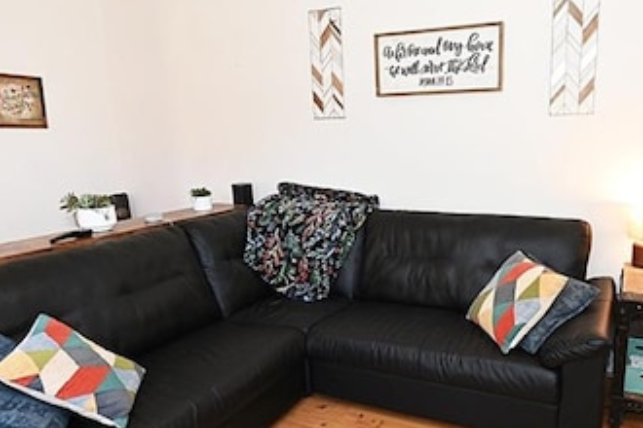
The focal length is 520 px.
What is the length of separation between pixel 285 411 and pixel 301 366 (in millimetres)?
223

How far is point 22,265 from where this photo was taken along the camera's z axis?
229cm

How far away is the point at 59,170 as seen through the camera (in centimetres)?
422

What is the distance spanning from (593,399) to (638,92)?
5.10ft

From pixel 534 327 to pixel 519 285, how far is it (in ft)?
0.72

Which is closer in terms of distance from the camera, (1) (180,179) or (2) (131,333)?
(2) (131,333)

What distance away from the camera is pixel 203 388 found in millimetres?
2096

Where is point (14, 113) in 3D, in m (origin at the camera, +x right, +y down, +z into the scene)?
(-1.98, -0.66, 3.95)

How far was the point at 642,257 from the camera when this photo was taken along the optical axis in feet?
7.78

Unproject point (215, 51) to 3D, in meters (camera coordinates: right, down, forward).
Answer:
(-0.69, -1.12, 3.87)

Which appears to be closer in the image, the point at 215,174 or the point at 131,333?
the point at 131,333

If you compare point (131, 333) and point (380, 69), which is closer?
point (131, 333)

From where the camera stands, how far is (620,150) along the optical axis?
2.51 metres

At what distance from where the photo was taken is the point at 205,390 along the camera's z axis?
2.09 meters

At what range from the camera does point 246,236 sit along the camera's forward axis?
3.19 m

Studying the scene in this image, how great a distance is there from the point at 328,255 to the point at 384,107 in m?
0.98

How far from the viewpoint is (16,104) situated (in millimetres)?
3963

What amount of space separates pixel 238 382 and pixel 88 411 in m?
0.55

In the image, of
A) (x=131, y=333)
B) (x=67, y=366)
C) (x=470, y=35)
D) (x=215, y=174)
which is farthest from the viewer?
(x=215, y=174)

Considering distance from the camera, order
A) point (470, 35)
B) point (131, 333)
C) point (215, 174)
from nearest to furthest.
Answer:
point (131, 333)
point (470, 35)
point (215, 174)

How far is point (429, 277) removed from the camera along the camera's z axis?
279cm

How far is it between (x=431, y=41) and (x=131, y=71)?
2436 millimetres

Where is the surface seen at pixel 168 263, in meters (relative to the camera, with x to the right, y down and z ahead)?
(-0.72, 0.25, 2.75)
